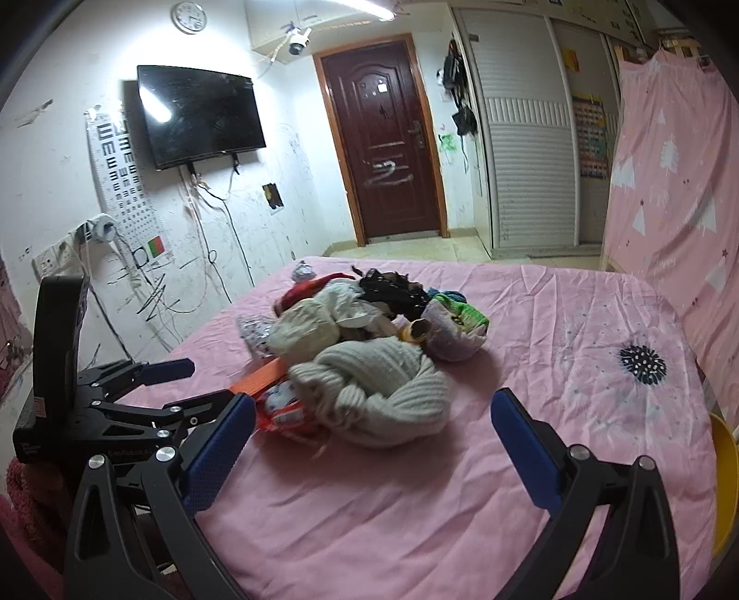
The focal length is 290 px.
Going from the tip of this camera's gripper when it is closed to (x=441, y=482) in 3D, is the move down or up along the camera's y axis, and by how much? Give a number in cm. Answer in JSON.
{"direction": "down", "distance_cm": 5.7}

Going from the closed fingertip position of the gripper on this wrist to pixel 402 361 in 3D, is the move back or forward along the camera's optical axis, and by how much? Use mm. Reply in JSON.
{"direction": "forward", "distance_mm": 51}

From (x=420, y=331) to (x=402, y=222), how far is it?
2.63 meters

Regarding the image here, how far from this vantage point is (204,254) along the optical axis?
46.33 inches

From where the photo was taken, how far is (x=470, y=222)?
250.8 centimetres

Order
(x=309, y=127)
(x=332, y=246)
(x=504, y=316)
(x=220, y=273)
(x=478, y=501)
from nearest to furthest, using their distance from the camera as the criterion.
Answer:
(x=478, y=501) → (x=504, y=316) → (x=220, y=273) → (x=309, y=127) → (x=332, y=246)

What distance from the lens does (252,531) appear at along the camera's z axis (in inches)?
4.71

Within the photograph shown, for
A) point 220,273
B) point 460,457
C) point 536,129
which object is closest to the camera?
point 460,457

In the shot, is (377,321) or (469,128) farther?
(469,128)

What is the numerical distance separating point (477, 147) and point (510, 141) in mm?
255

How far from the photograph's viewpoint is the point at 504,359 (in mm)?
210

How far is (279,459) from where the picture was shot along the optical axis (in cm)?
16.7

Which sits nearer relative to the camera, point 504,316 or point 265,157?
point 504,316

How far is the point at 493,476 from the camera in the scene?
0.13m

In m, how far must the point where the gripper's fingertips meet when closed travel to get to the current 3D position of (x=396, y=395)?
0.03

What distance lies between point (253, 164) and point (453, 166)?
5.547ft

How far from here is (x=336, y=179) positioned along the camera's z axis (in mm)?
2469

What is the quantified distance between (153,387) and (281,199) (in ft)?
6.43

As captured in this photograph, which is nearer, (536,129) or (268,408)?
(268,408)

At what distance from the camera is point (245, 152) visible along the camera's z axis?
1446 mm

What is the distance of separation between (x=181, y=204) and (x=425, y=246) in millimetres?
2032

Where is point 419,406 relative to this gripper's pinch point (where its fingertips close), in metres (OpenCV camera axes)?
(0.025, 0.013, 0.018)

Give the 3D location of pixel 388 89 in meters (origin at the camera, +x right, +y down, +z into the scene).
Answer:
(0.153, -2.016, 1.931)

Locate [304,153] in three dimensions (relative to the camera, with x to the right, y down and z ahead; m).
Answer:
(-0.617, -1.498, 2.264)

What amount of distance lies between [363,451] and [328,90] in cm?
279.9

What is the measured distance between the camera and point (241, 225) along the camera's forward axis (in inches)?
57.55

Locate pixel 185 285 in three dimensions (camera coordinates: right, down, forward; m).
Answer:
(-0.822, -0.134, 1.060)
